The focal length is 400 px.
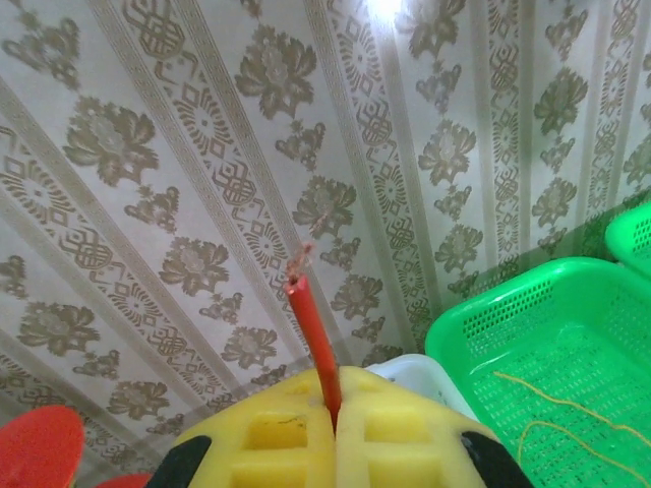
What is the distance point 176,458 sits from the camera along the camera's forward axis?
0.195 feet

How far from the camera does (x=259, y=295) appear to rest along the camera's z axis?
0.433 meters

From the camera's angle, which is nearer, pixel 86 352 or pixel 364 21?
pixel 364 21

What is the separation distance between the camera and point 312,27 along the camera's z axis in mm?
310

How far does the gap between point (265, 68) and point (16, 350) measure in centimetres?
35.0

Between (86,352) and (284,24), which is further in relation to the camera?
(86,352)

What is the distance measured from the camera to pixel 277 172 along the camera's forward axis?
1.197 feet

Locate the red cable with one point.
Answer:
(313, 337)

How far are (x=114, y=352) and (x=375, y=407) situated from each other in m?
0.419

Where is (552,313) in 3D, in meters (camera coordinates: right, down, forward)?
(0.303, 0.094, 0.533)

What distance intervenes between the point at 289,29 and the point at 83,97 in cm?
16.0

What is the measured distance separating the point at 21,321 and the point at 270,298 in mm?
231

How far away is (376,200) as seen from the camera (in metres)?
0.418

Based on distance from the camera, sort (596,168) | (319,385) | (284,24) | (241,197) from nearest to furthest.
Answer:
(319,385), (284,24), (241,197), (596,168)

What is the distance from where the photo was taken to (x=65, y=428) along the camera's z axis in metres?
0.221

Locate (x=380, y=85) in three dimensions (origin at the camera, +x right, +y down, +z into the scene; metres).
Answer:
(0.046, -0.142, 0.352)

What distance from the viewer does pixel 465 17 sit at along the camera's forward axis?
0.344 meters

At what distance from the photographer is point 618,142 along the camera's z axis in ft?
1.603
